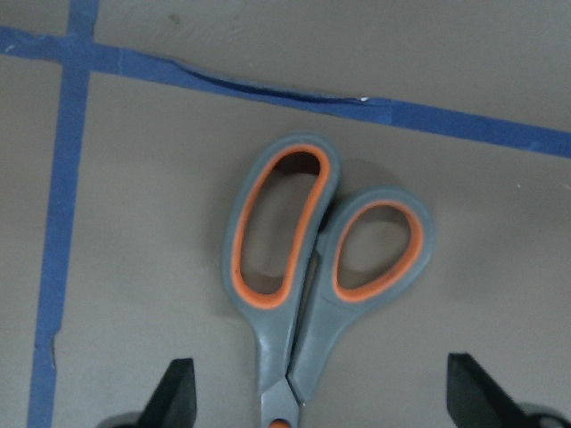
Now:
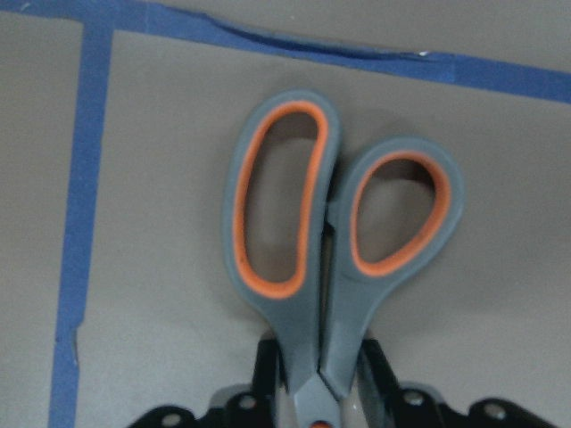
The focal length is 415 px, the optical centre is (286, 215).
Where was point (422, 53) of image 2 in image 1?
[363, 99]
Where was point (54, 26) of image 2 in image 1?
[36, 66]
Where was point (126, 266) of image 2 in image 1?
[100, 280]
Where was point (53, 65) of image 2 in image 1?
[34, 101]
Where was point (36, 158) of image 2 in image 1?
[18, 183]
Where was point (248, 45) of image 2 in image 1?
[211, 87]
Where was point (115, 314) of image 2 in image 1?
[90, 323]
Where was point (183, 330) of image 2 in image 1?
[151, 337]
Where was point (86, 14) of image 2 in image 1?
[65, 57]
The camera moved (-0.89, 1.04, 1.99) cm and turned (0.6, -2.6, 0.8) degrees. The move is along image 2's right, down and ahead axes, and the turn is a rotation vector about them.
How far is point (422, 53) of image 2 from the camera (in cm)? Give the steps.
Match in image 1: (363, 99)
Lens distortion: small
With the camera's turn undone = (363, 99) rotated by (-0.6, 2.6, -0.8) degrees = (381, 101)
Shift in y = 101 - 53 = 48 px
Pixels from centre = 101 - 215 = -114 px
Depth = (focal length * move down - pixels from centre * move ahead) / shift = (415 * 1.04 - (-114) * 1.99) / 48 = (431.6 - (-226.86)) / 48 = 658.46 / 48 = 13.7 cm
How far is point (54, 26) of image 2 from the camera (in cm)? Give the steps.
Match in image 1: (36, 66)
Lens distortion: small
With the camera's turn undone = (36, 66) rotated by (-0.6, 2.6, -0.8) degrees = (60, 78)
Shift in y = 78 - 26 = 52 px
Pixels from centre = 78 - 215 = -137 px
Depth = (focal length * move down - pixels from centre * move ahead) / shift = (415 * 1.04 - (-137) * 1.99) / 52 = (431.6 - (-272.63)) / 52 = 704.23 / 52 = 13.5 cm
